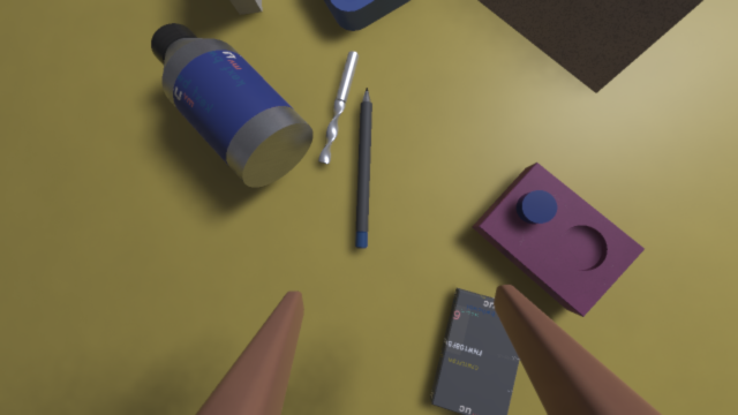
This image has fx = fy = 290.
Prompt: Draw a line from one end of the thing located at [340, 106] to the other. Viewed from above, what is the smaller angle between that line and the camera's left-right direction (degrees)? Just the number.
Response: 75

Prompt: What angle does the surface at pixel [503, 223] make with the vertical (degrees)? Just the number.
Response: 90

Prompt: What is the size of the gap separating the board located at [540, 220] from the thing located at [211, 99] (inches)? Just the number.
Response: 4.8

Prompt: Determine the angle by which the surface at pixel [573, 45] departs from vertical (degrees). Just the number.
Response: 43

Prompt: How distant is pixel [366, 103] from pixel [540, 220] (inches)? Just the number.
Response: 5.3

